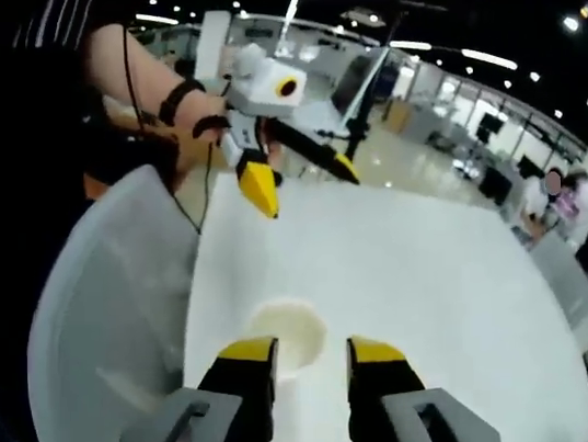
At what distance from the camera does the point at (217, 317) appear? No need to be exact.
30cm
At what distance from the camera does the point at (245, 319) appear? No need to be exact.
31cm
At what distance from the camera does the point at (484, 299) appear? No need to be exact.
40cm
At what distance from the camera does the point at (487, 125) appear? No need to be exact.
305cm
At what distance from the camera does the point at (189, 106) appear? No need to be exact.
25cm
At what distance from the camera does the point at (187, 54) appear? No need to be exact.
438cm
